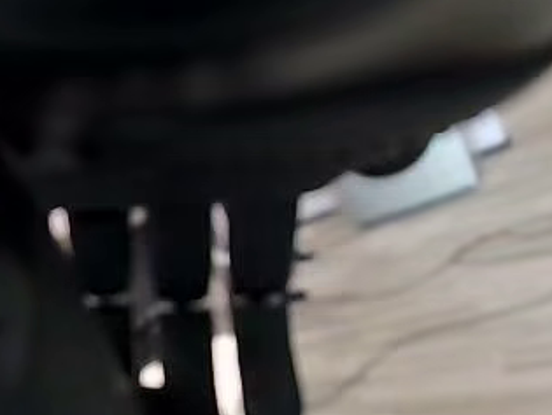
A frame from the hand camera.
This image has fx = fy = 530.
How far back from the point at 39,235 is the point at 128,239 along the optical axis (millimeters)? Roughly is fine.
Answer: 57 millimeters.
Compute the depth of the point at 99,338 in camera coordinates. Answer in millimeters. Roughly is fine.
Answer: 77 millimeters.
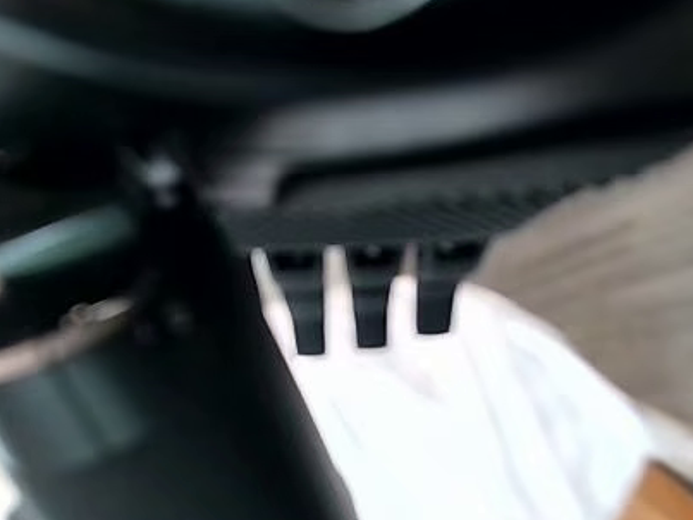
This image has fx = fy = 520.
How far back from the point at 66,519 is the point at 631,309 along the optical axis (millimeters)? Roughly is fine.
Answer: 940 millimeters.
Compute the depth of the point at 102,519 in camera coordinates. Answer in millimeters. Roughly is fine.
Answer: 72 millimeters.
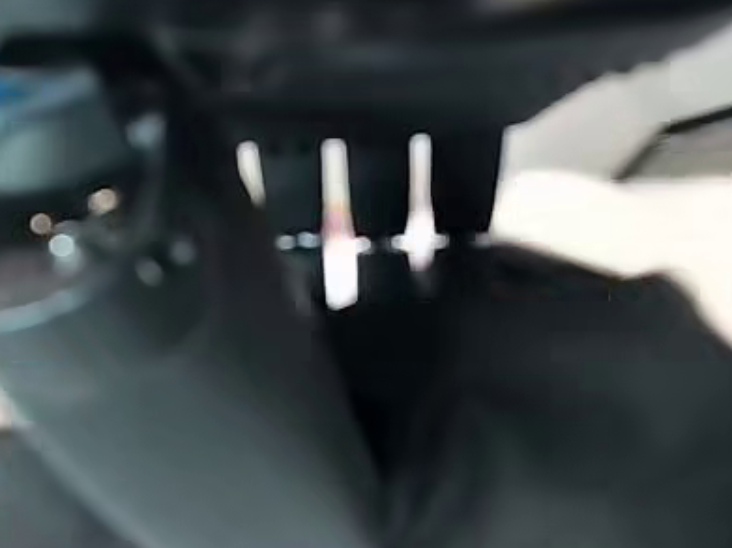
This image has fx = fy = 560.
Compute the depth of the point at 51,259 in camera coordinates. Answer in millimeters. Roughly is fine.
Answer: 67 millimeters.
